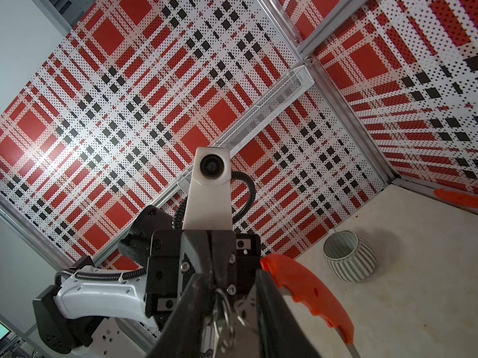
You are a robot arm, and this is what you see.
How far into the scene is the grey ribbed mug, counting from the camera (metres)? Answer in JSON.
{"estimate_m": 0.44}
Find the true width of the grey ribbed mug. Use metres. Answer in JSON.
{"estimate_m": 0.09}
